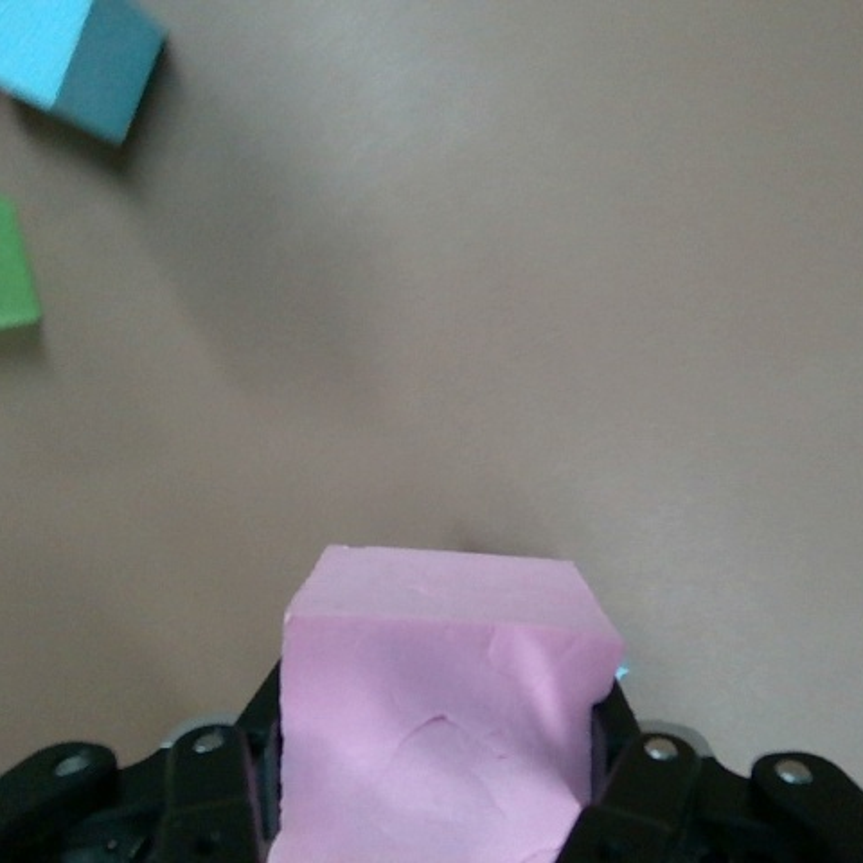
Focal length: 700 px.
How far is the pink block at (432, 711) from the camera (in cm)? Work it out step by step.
True size ≈ 5.5 cm
Edge pixels: (283, 702), (588, 721)
Size in the image = √((588 - 283)² + (721 - 702)²) = 306 px
Depth = focal length · true size / size in the image = 700 · 5.5 / 306 = 12.6 cm
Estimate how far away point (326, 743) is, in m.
0.122
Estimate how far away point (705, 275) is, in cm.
37.0
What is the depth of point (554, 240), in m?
0.363
